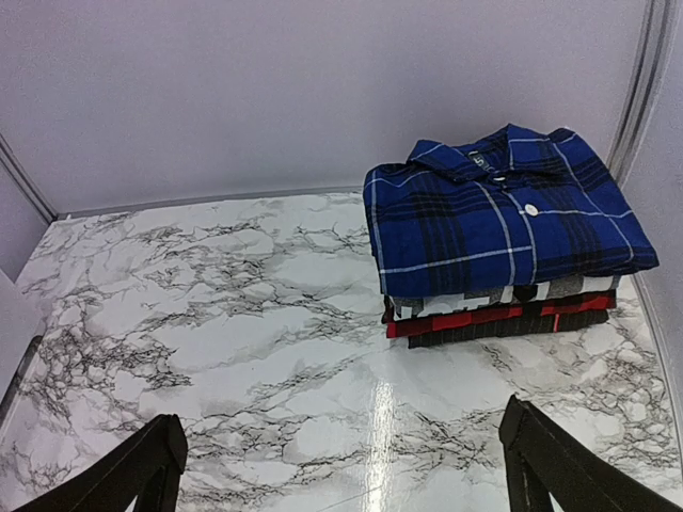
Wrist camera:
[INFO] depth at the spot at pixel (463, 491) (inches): 11
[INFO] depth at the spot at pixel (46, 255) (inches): 25
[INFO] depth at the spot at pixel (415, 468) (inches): 12
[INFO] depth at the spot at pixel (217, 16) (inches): 15
